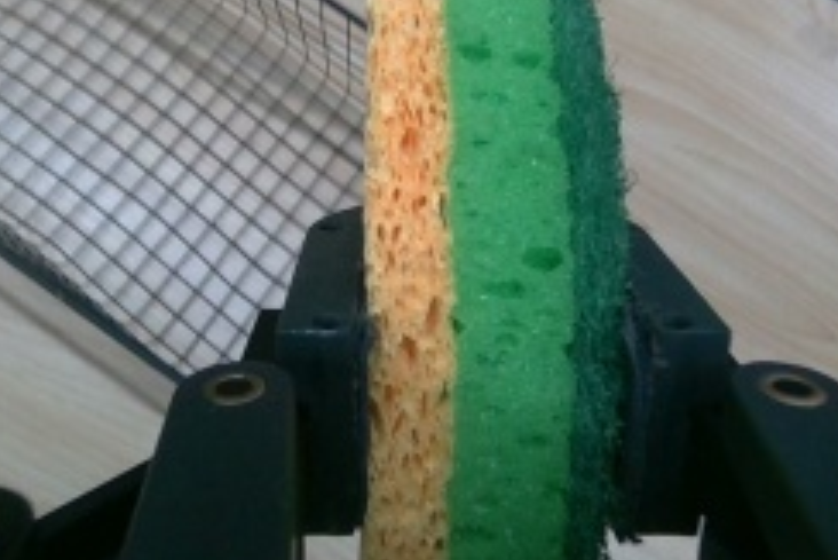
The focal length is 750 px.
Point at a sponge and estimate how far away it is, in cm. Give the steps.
Position in the image: (496, 183)
Edge pixels: (367, 298), (621, 300)
Size in pixels = sqrt((621 - 367)^2 + (300 - 298)^2) = 254 px
Actual size: about 2.6 cm
Depth = focal length * actual size / size in pixels = 750 * 2.6 / 254 = 7.7 cm
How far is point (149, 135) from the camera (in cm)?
33.3
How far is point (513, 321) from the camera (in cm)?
7.4
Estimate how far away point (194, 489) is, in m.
0.058
